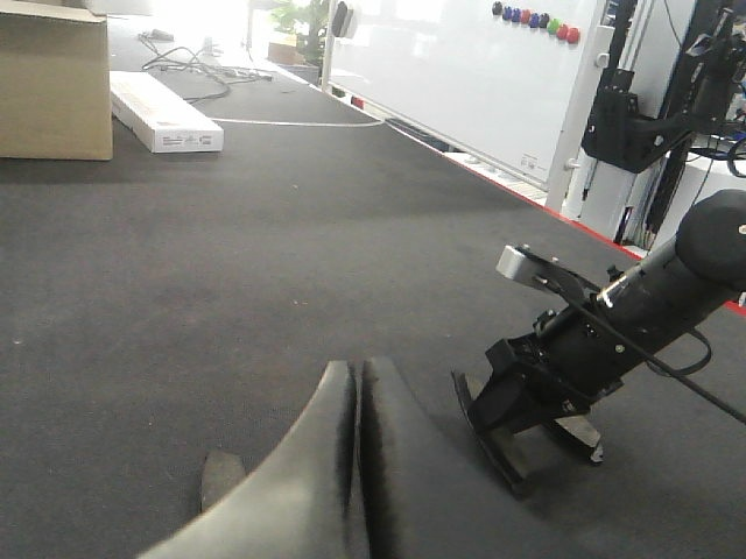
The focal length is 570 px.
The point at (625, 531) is 0.0 cm above the table.
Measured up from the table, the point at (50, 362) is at 0.0 cm.
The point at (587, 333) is 13.5 cm above the table.
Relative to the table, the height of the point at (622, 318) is 15.6 cm.
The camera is 33.9 cm above the table.
